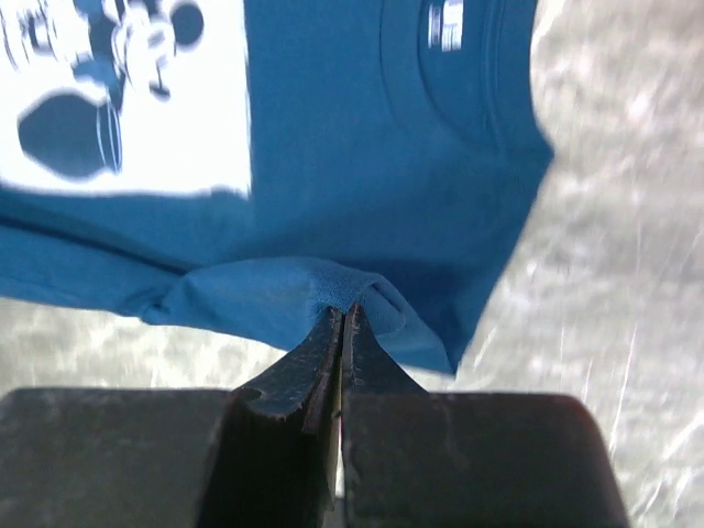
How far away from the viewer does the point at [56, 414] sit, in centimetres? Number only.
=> 3.3
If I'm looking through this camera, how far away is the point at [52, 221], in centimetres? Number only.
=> 29.8
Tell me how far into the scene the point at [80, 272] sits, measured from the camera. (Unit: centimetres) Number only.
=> 29.5
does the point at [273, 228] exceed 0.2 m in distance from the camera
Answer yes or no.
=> yes
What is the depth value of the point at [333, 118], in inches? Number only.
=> 10.2
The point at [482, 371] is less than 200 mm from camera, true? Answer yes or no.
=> no
